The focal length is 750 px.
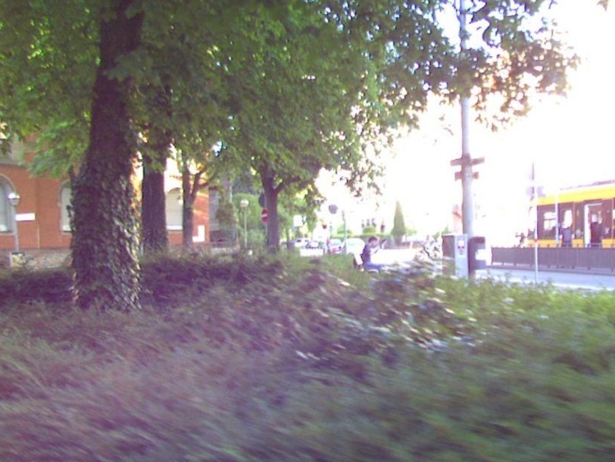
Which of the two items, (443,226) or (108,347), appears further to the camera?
(443,226)

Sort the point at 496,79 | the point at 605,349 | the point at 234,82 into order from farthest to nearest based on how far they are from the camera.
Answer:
the point at 496,79 > the point at 234,82 > the point at 605,349

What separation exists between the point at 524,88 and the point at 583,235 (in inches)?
859

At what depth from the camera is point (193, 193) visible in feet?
134

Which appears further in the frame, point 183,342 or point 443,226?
point 443,226

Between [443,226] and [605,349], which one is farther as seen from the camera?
[443,226]

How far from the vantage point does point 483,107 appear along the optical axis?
1080 centimetres

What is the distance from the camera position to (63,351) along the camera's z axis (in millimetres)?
6217

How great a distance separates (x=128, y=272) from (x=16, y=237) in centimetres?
2622

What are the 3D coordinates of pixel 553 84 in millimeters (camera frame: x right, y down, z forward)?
(3453, -1995, 10332)

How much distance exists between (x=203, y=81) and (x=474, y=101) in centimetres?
619

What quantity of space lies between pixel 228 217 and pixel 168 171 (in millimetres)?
41376

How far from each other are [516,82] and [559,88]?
619 mm

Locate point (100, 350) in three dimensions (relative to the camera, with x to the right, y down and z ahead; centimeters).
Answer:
(-171, 97, 632)

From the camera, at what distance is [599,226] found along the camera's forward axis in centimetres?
3179

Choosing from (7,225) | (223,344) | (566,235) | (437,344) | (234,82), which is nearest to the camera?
(437,344)

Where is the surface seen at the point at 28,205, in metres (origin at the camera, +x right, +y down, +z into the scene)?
(-13.43, -1.18, 37.09)

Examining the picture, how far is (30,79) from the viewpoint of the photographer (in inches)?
498

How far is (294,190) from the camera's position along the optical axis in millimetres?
30432

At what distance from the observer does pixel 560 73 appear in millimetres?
10060

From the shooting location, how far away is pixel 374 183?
29.4 metres

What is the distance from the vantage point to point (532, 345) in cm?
435

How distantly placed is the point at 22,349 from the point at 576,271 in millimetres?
25456
